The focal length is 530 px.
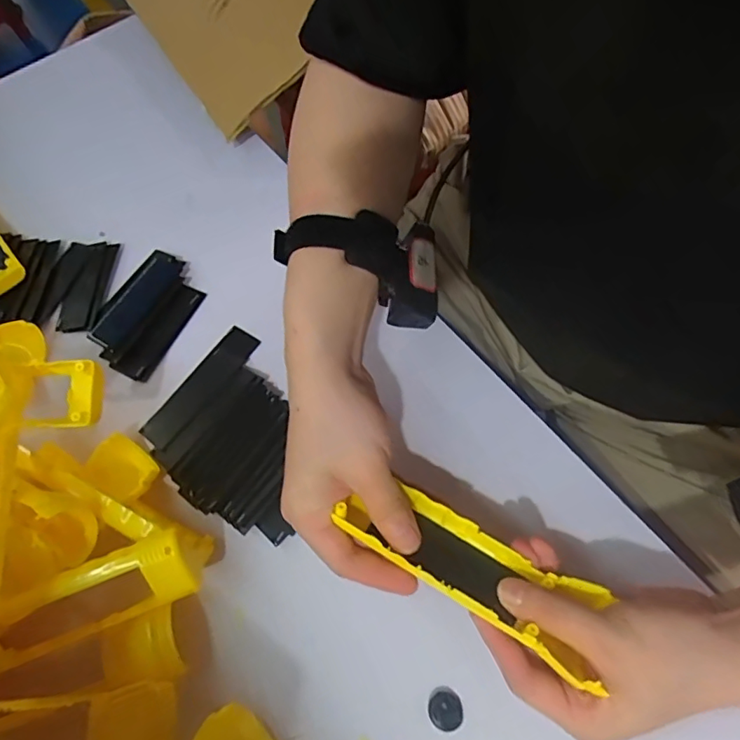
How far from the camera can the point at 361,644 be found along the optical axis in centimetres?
32.9

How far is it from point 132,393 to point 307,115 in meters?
0.251

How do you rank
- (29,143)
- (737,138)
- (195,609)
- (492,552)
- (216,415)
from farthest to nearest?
(29,143) > (216,415) > (195,609) > (492,552) > (737,138)

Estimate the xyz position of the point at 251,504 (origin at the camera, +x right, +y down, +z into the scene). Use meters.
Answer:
(-0.082, 0.093, 0.363)

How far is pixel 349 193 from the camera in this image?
0.320 meters

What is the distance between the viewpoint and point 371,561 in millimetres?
295

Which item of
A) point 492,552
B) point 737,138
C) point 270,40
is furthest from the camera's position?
point 270,40

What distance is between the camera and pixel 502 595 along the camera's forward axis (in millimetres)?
283

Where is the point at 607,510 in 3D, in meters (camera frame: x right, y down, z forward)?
(0.160, 0.095, 0.358)

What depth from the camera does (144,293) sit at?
1.454 ft

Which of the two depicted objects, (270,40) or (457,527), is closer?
(457,527)

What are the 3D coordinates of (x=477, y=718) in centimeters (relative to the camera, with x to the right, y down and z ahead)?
(6.2, 20.2, 30.9)

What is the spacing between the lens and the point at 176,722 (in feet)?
0.999

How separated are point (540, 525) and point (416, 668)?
0.394 feet

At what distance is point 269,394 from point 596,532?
246mm

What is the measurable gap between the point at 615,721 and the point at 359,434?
18.7cm

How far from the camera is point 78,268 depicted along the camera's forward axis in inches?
18.30

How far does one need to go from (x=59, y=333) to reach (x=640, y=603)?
0.461m

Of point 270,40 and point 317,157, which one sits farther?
point 270,40

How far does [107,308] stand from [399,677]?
36.3 centimetres

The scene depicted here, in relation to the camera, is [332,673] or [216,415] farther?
[216,415]

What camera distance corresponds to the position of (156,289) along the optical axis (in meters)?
0.445

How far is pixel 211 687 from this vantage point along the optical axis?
1.039ft
